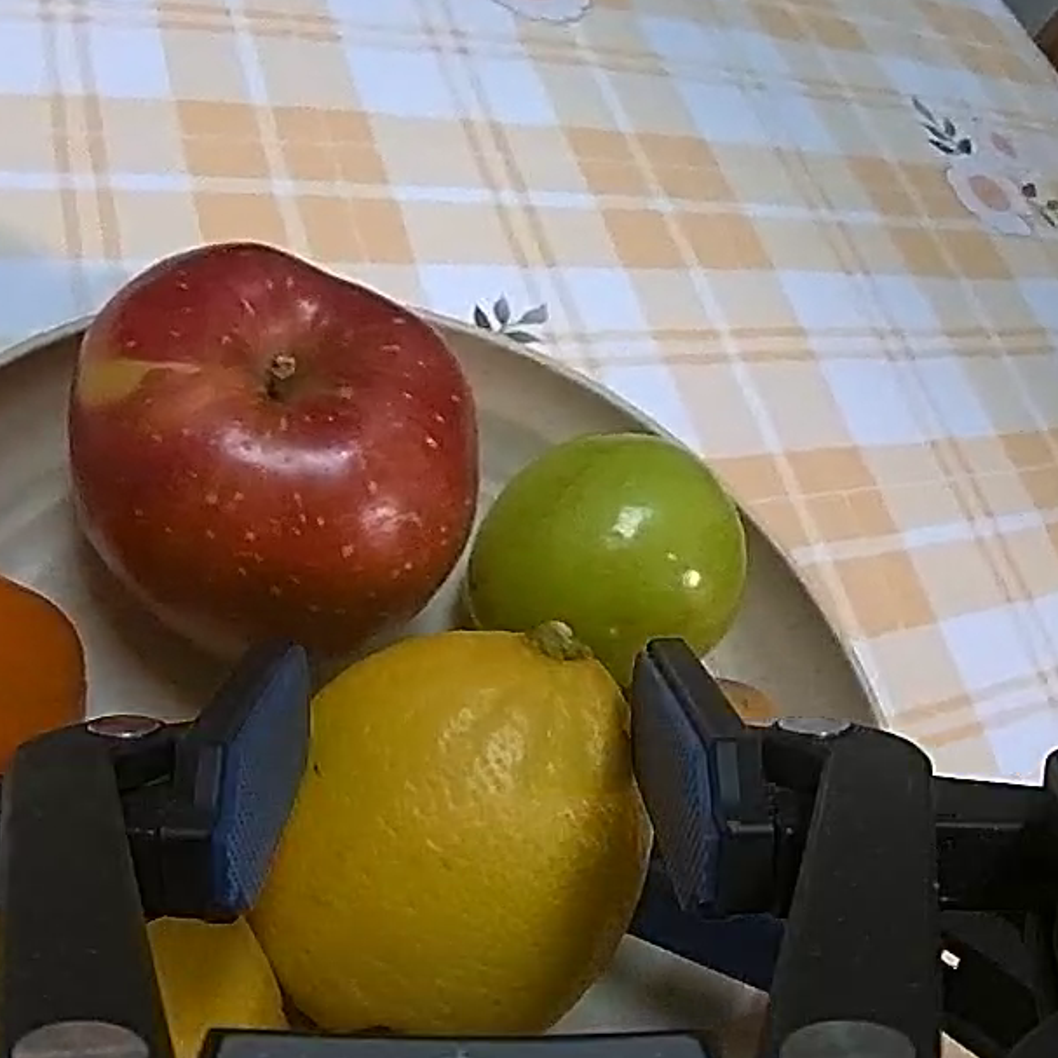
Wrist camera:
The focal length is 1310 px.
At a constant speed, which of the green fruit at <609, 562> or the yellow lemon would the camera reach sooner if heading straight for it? the yellow lemon
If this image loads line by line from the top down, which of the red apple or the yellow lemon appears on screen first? the red apple
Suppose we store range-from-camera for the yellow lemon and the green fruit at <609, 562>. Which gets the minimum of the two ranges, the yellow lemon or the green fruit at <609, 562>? the yellow lemon
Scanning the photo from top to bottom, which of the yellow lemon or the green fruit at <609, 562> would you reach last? the yellow lemon
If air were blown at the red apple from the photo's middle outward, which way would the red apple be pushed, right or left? left
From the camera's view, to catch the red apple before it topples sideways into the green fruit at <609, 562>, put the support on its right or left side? right
